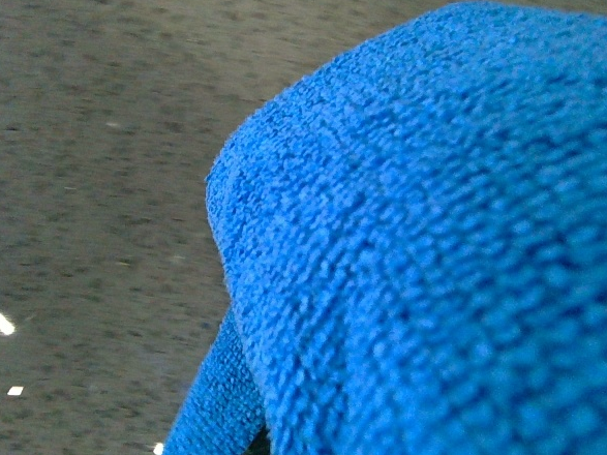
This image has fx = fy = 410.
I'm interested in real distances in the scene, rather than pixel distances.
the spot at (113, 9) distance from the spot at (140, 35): 0.013 m.
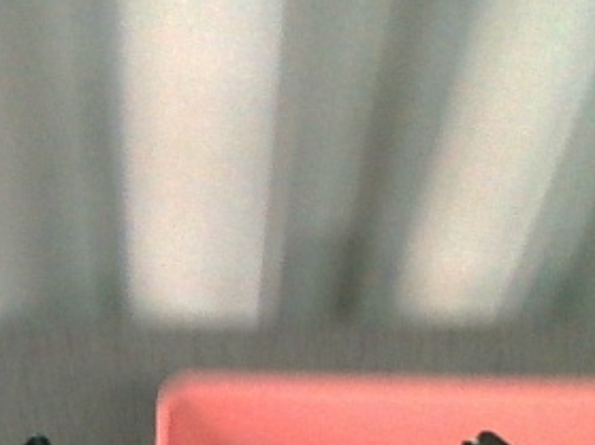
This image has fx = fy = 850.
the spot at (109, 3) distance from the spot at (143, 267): 0.168 m.
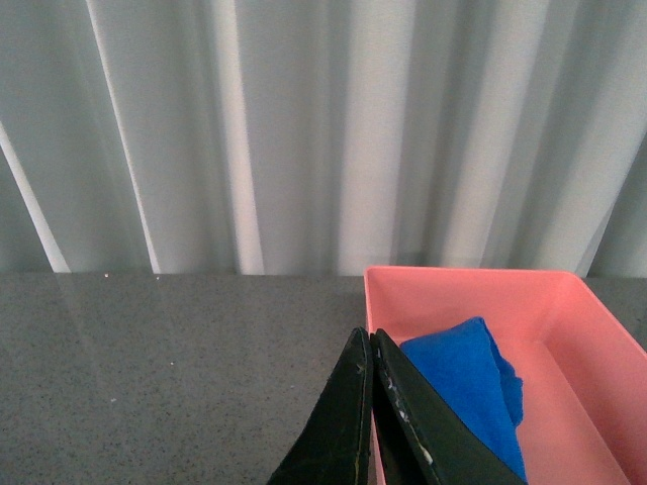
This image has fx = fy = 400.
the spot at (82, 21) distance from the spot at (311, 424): 0.583 m.
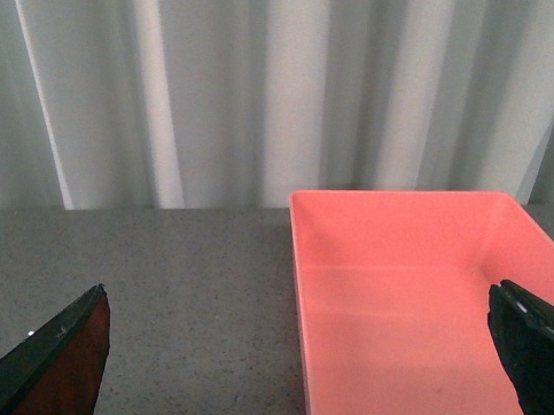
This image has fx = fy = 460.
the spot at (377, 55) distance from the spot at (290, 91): 0.120 m.
